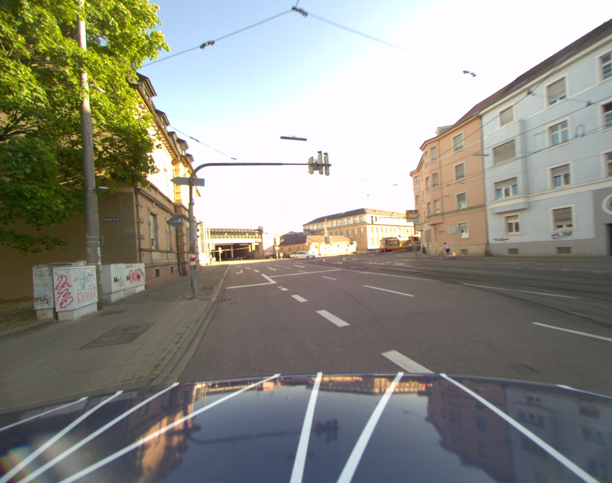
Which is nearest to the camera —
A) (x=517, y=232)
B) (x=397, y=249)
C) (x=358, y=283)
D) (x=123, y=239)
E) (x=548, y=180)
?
(x=358, y=283)

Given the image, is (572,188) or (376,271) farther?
(572,188)

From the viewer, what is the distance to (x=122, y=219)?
12468 millimetres

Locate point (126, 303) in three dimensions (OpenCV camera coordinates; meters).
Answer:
(-6.79, 2.41, 9.49)

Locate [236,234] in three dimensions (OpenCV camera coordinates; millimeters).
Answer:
(-22632, -2207, 81444)

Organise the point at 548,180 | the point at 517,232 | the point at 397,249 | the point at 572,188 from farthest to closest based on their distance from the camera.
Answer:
the point at 397,249 > the point at 517,232 > the point at 548,180 > the point at 572,188

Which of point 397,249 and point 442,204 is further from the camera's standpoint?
point 397,249

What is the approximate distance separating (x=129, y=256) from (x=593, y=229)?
98.6 feet

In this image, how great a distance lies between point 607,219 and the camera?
1556 cm

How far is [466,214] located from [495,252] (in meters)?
5.24

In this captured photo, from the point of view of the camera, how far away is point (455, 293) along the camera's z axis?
7580 millimetres

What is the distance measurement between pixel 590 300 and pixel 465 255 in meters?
23.3

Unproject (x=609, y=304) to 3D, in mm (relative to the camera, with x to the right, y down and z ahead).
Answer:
(7419, 1535, 5315)

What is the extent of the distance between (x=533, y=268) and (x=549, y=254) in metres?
9.17

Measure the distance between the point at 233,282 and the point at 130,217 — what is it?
6603 millimetres

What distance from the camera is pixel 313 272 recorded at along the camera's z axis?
748 inches

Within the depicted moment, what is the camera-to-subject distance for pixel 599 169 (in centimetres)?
1596

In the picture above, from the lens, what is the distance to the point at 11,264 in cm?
1131

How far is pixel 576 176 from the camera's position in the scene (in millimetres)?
17188

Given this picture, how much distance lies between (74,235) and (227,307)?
9011mm

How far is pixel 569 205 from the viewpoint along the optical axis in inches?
691

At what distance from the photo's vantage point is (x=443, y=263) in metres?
19.7

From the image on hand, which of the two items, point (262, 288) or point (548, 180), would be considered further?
point (548, 180)
